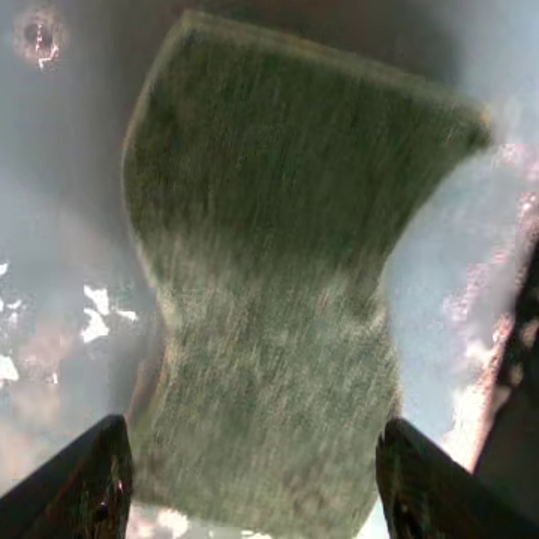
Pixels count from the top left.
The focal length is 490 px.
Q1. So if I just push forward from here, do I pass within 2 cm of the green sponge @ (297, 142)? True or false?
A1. False

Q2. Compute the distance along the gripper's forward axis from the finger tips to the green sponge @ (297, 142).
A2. 3.2 cm

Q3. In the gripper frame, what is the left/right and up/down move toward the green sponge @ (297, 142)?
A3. Right by 1.0 cm and up by 5.1 cm

